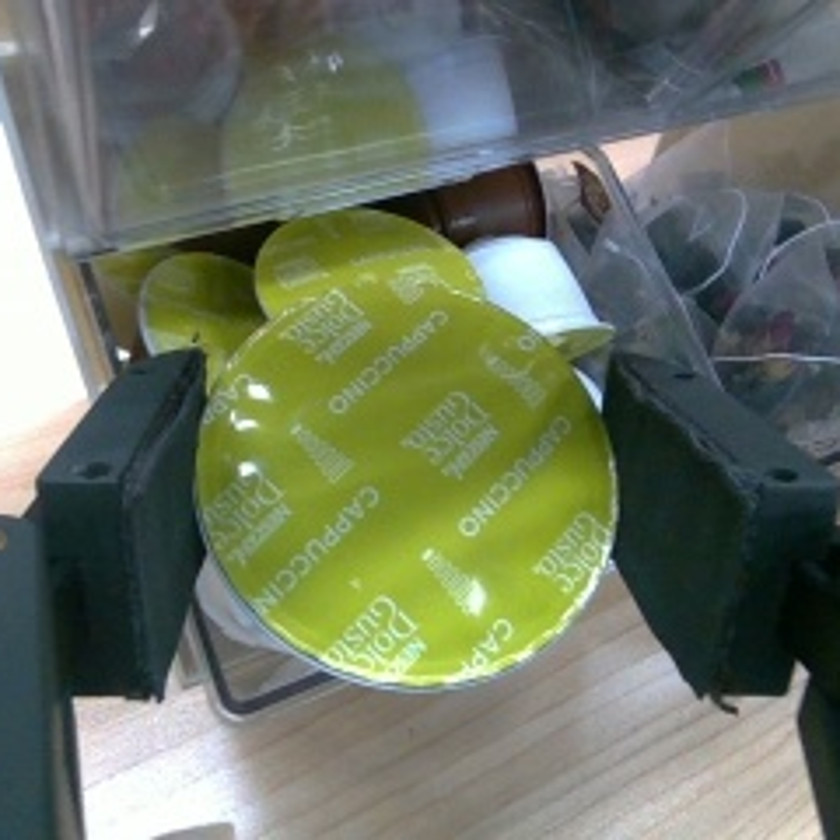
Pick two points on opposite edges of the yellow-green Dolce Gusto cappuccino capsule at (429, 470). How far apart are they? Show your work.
Real size ~ 5.0 cm
Endpoints: (216, 381), (610, 546)
Size in the image = sqrt((610 - 216)**2 + (546 - 381)**2) = 427 px
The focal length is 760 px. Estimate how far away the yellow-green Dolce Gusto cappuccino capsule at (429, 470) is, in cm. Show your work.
Depth = focal length * real size / size in the image = 760 * 5.0 / 427 = 8.9 cm
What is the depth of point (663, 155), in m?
0.263
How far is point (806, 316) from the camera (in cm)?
19.8
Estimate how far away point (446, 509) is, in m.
0.085
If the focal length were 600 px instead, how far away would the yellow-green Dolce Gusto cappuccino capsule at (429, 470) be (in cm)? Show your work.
Depth = focal length * real size / size in the image = 600 * 5.0 / 427 = 7.0 cm
